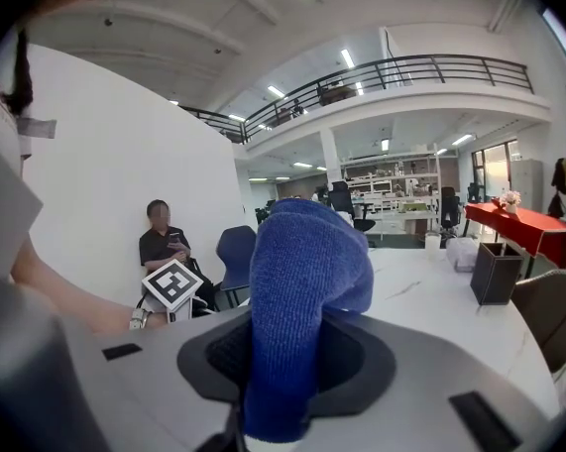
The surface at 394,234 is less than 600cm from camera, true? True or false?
true
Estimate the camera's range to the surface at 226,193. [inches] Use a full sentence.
Along the camera's viewing axis, the surface at 226,193 is 80.9in out.
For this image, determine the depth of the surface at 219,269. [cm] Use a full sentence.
The z-distance from the camera to the surface at 219,269 is 186.2cm.
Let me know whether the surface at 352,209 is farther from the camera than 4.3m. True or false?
false
